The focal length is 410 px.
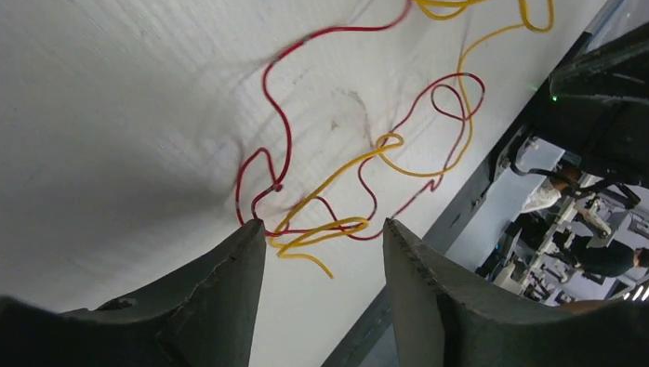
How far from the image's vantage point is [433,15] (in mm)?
188

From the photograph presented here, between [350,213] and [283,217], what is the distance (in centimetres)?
5.9

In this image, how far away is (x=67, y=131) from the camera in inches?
3.76

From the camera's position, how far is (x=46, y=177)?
0.098 metres

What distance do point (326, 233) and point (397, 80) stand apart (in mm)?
90

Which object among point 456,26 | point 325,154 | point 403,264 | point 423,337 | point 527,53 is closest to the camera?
point 423,337

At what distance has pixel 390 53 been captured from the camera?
0.177 meters

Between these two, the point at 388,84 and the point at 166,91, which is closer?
the point at 166,91

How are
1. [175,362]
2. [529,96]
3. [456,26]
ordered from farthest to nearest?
[529,96], [456,26], [175,362]

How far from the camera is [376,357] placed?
0.521 m

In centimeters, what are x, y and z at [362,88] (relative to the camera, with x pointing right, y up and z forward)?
(1.7, 4.1, 17.6)

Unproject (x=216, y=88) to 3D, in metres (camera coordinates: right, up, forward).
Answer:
(-0.032, 0.028, 0.120)

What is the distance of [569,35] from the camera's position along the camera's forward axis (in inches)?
15.61

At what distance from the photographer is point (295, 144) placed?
16.2cm

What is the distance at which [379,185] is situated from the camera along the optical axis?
24.4 centimetres

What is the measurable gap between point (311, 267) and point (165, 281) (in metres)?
0.149

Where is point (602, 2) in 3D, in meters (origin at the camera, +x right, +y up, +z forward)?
(0.308, 0.201, 0.434)

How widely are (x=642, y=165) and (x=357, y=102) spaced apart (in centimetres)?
35.3

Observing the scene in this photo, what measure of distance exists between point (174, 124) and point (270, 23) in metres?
0.042

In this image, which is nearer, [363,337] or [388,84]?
[388,84]

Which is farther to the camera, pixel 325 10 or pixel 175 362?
pixel 325 10

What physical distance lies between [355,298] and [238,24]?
0.844 ft

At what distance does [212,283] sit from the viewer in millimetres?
86
